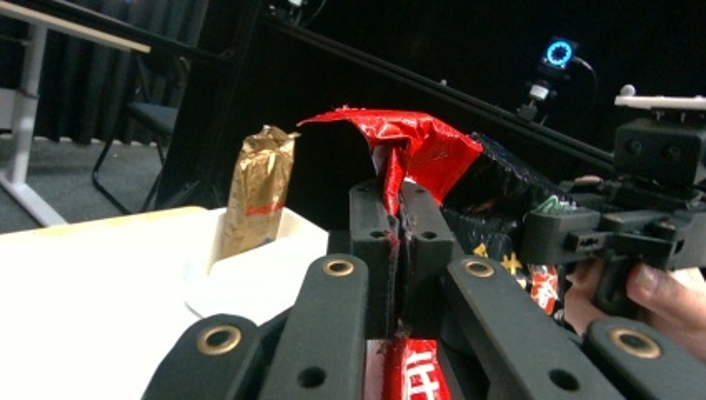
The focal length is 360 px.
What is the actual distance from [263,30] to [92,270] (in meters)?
1.10

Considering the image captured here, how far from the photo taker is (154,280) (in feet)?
1.24

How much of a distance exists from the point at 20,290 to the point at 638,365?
0.41 m

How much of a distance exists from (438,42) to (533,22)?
28.7cm

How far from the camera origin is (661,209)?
0.20 meters

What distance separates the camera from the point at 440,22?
1199 millimetres

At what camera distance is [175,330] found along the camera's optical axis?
32.9cm

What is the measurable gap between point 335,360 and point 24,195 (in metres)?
1.84

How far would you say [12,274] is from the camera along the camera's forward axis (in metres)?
0.31

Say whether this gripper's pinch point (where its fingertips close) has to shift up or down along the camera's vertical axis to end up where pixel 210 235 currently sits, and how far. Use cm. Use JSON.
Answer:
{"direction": "down", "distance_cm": 2.8}

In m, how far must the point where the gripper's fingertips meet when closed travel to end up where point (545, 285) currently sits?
0.10

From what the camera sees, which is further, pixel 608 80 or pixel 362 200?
pixel 608 80

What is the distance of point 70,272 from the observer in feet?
1.12

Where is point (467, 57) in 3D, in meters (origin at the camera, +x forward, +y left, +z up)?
(1.179, -0.372, 0.468)

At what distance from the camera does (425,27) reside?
1.22 meters

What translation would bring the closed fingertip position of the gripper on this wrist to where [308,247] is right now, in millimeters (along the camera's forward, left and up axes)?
(327, 64, -50)

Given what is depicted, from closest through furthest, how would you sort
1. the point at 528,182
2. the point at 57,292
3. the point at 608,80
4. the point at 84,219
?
the point at 528,182 → the point at 57,292 → the point at 608,80 → the point at 84,219

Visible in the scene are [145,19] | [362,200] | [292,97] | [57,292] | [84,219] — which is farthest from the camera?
[145,19]

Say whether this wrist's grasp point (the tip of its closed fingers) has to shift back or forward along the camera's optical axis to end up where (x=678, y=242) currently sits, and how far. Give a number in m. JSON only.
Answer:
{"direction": "forward", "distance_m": 0.048}

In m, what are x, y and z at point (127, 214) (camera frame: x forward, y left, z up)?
(1.598, 1.004, -0.060)

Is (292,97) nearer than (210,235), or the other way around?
(210,235)

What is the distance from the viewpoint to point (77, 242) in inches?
15.02

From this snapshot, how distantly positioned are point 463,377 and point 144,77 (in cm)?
256.7

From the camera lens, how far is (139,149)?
2281 mm

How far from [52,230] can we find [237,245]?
0.674ft

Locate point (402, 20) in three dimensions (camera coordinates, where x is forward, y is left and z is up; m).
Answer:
(1.246, -0.169, 0.622)

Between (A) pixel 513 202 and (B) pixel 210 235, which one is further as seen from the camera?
(B) pixel 210 235
